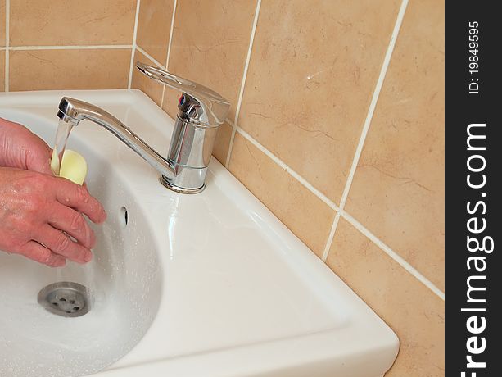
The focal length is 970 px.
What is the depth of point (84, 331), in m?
1.052
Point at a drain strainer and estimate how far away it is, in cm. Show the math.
Position in the image: (65, 299)
Endpoints: (38, 295), (88, 302)
Apparent size = √((88 - 38)² + (302 - 295)²) = 50 px
True size ≈ 5.9 cm
Distance from the camera = focal length · true size / apparent size = 970 · 5.9 / 50 = 114.5 cm
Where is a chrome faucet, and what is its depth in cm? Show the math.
Position in the image: (184, 131)
Endpoints: (60, 103), (214, 143)
Apparent size = √((214 - 60)² + (143 - 103)²) = 159 px
True size ≈ 16.8 cm
Distance from the camera = focal length · true size / apparent size = 970 · 16.8 / 159 = 102.5 cm
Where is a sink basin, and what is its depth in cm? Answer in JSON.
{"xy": [139, 324], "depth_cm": 97.8}
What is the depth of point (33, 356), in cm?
100.0
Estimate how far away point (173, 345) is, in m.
0.840
